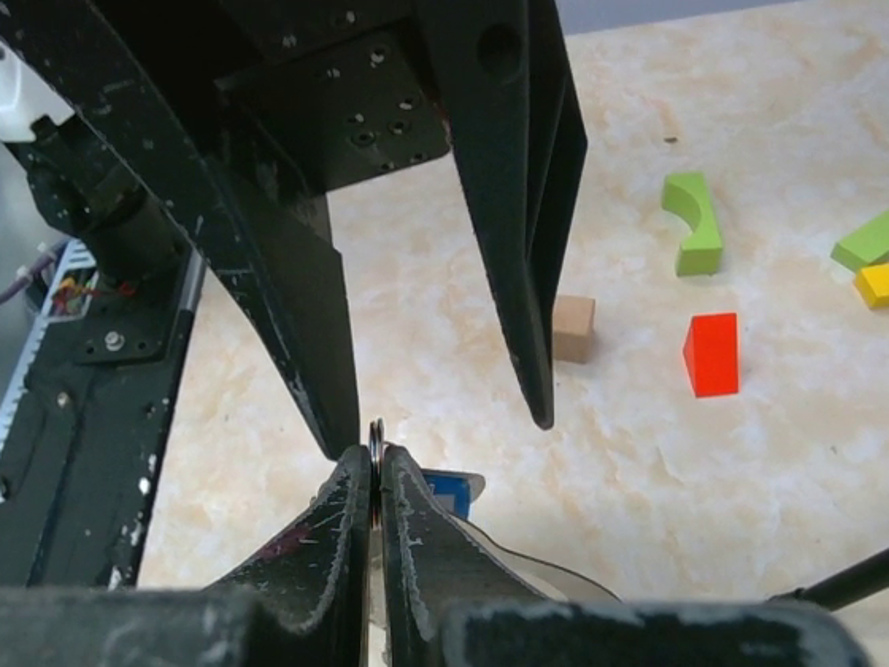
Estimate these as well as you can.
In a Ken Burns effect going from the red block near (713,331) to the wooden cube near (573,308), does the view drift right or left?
Left

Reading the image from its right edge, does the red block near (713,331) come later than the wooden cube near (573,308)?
No

